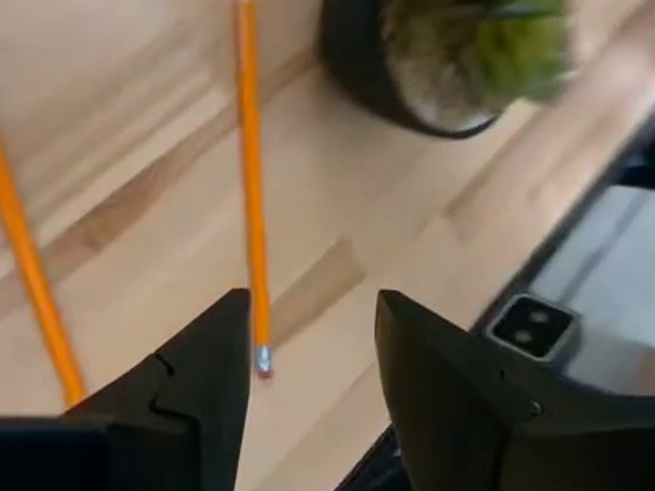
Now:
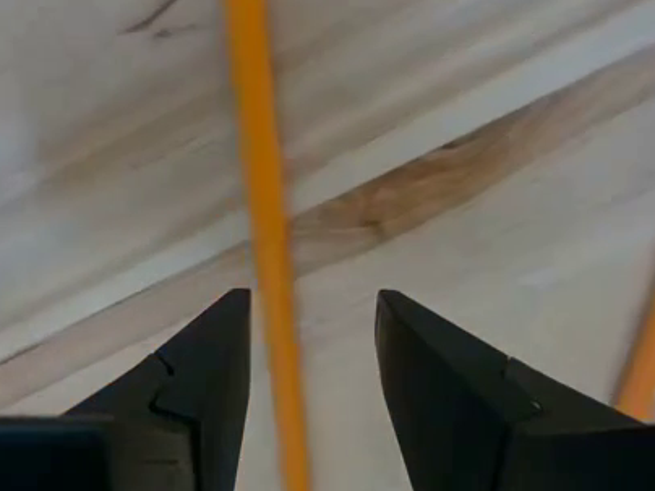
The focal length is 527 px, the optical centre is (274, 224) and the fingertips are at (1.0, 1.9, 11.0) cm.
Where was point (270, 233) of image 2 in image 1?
[28, 261]
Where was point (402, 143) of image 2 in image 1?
[90, 196]
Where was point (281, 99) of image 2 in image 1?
[16, 182]
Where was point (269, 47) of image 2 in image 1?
[3, 155]
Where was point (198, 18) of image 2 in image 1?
out of view
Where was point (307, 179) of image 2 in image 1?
[43, 225]
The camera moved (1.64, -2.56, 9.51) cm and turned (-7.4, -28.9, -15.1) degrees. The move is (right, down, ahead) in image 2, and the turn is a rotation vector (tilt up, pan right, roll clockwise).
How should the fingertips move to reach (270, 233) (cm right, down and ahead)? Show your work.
Match in image 1: (28, 261)
Lens distortion: small
Without the rotation = (28, 261) rotated by (7.4, 28.9, 15.1) degrees = (315, 166)
Disparity in y = 166 − 233 = -67 px
Pixels from centre = 166 − 224 = -58 px
Depth = (focal length × move down − pixels from centre × move ahead) / disparity = (527 × (-2.56) − (-58) × 9.51) / (-67) = (-1349.12 − (-551.58)) / (-67) = -797.54 / (-67) = 11.9 cm
Right of the camera = (x − centre x) × depth / focal length = (270 − 274) × 11.9 / 527 = -0.1 cm
Down from the camera = (y − centre y) × depth / focal length = (233 − 224) × 11.9 / 527 = 0.2 cm
Offset = (right, down, depth) − fingertips = (-0.1, 0.2, 11.9) − (1.0, 1.9, 11.0) = (-1.1, -1.7, 0.9) cm
Is that point where the fingertips would close? maybe
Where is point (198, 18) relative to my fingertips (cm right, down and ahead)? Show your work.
Match in image 1: out of view, so can't triangulate
Estimated depth ≈ 10.3 cm
Right of the camera = (x − centre x) × depth / focal length = (198 − 274) × 10.3 / 527 = -1.5 cm
Down from the camera = (y − centre y) × depth / focal length = (18 − 224) × 10.3 / 527 = -4.0 cm
Offset = (right, down, depth) − fingertips = (-1.5, -4.0, 10.3) − (1.0, 1.9, 11.0) = (-2.5, -5.9, -0.7) cm
Is that point where the fingertips would close? no
